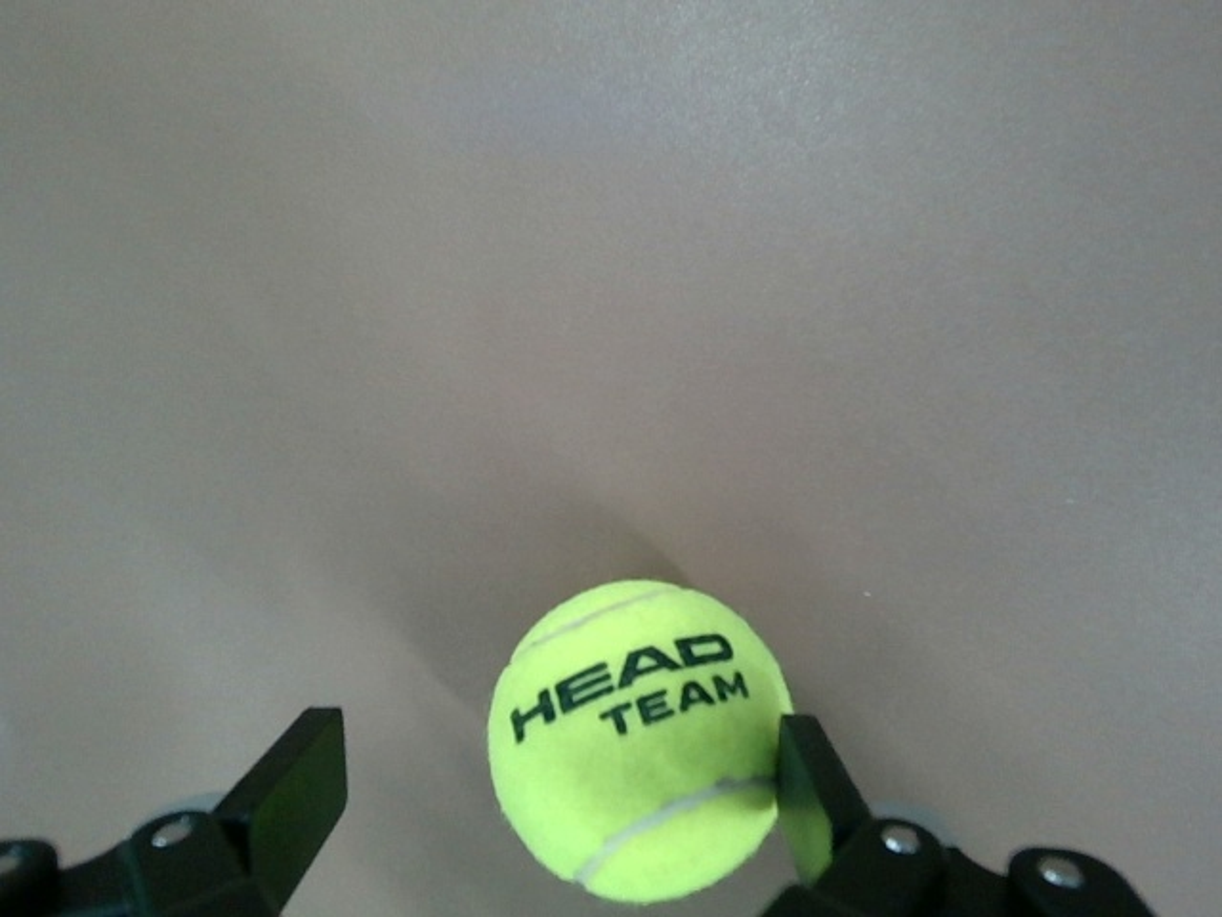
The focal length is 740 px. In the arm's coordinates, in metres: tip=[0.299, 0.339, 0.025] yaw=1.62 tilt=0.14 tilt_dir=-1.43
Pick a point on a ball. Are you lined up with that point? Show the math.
Ball: pixel (638, 702)
Going straight down, the gripper lands at: (566, 730)
Error right in the image ≈ 0.018 m
Error up in the image ≈ 0.017 m
Image right, in the arm's axes = (cos(yaw), sin(yaw)) = (cos(1.62), sin(1.62)) = (-0.049, 0.999)
Image up, in the arm's axes = (-sin(yaw), cos(yaw)) = (-0.999, -0.049)
Move = error right × image right + error up × image up = 0.018 × (-0.049, 0.999) + 0.017 × (-0.999, -0.049) = (-0.018, 0.017) m
Target = tip + move = (0.299, 0.339) + (-0.018, 0.017) = (0.281, 0.356) m
Length of the move = √((-0.018)² + 0.017²) = 0.025 m
Lined up (within 0.02 m)? 0.025 ≥ 0.02, so no
